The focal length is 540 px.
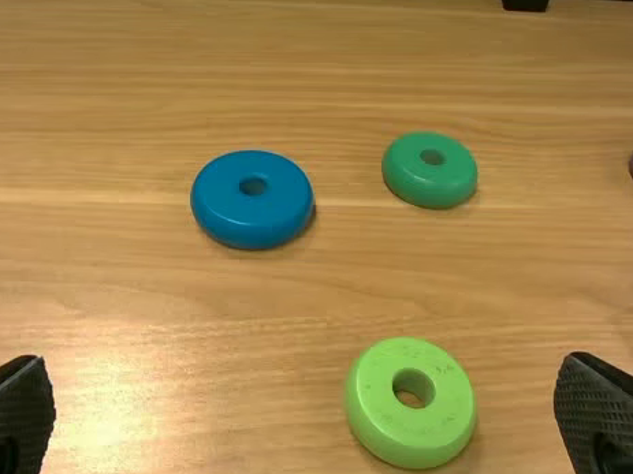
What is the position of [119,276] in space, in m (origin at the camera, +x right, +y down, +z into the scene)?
(-0.097, 0.019, 0.262)

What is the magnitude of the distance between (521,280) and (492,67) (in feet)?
0.790

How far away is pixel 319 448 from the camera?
0.215m

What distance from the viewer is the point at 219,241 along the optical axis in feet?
0.935

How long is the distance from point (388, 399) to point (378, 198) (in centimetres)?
14.1

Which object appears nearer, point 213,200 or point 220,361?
point 220,361

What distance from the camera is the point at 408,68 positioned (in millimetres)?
438

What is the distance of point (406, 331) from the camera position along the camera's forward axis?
0.259m

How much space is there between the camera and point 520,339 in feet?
0.859

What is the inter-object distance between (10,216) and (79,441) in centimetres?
13.9

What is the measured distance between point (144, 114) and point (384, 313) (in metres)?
0.215

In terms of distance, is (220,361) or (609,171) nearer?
(220,361)

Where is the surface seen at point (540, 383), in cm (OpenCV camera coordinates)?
(10.0, 6.5, 24.6)

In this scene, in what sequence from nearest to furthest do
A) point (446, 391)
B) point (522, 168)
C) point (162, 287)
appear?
1. point (446, 391)
2. point (162, 287)
3. point (522, 168)

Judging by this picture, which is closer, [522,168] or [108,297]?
[108,297]

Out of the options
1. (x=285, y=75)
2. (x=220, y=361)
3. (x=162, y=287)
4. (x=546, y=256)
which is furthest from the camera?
(x=285, y=75)

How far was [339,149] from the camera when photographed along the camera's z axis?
353 millimetres

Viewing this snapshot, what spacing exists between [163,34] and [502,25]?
326 mm

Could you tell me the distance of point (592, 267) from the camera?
0.988 feet

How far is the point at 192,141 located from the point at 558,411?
29.8 centimetres

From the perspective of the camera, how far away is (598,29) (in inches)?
21.15

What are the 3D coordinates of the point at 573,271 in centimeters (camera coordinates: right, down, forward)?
(14.0, 1.8, 29.7)

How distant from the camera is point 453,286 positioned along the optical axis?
0.281 m
